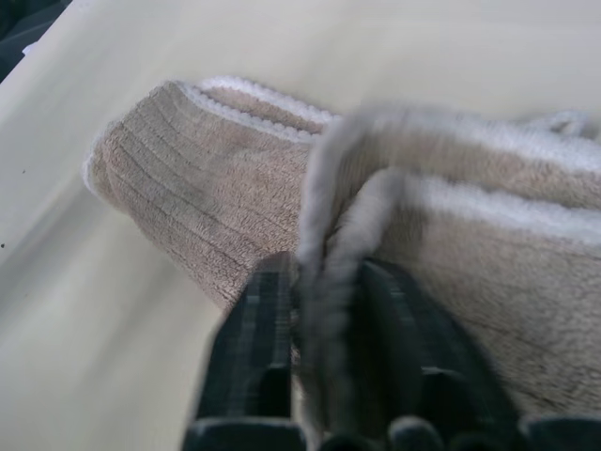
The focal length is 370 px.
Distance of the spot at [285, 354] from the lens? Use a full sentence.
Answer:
From the lens, the spot at [285, 354] is about 63 millimetres away.
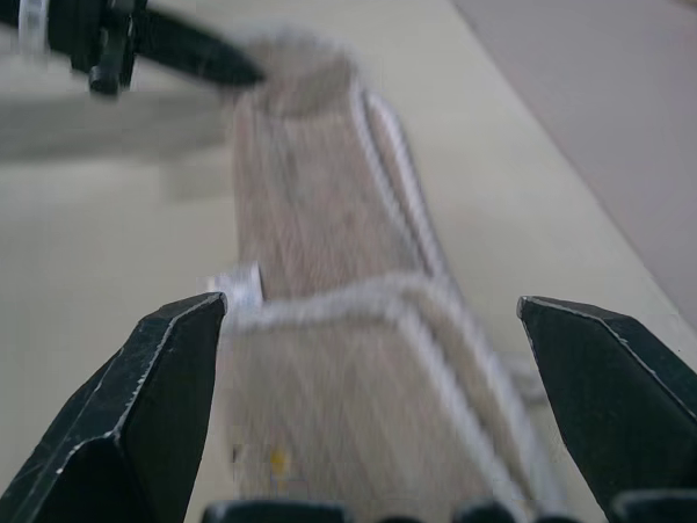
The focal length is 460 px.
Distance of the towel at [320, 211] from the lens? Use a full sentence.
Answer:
From the lens, the towel at [320, 211] is about 243 millimetres away.
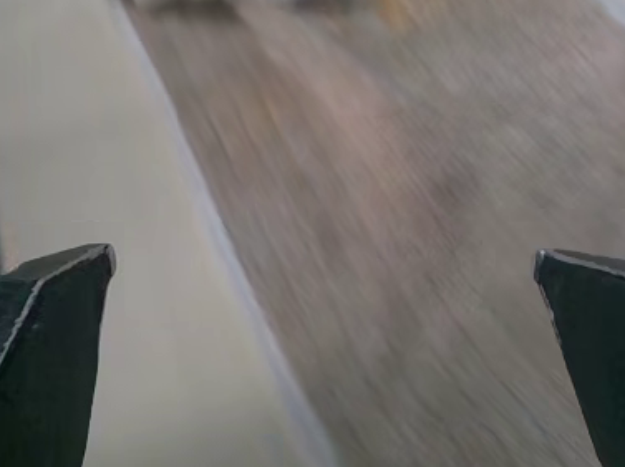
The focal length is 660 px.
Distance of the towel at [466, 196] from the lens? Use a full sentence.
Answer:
From the lens, the towel at [466, 196] is about 227 millimetres away.
